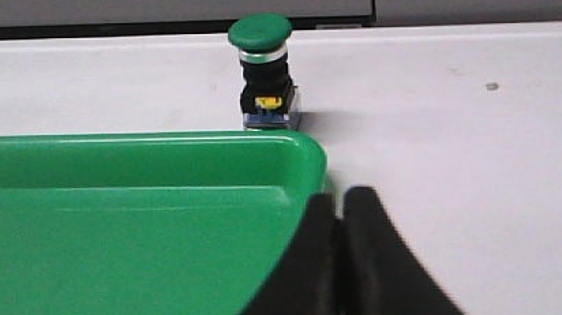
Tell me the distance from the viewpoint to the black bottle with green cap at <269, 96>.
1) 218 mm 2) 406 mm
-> 2) 406 mm
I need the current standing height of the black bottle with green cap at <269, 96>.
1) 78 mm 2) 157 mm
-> 1) 78 mm
